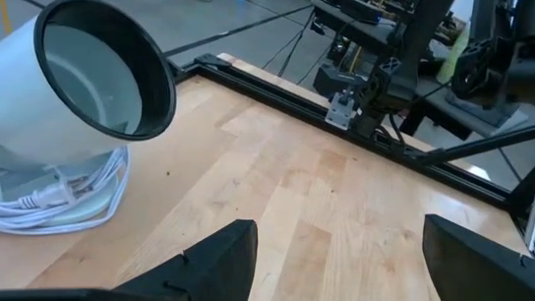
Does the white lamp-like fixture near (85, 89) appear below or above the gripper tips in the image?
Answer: Above
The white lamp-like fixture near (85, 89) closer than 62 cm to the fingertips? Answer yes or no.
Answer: Yes
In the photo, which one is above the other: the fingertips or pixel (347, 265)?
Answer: The fingertips
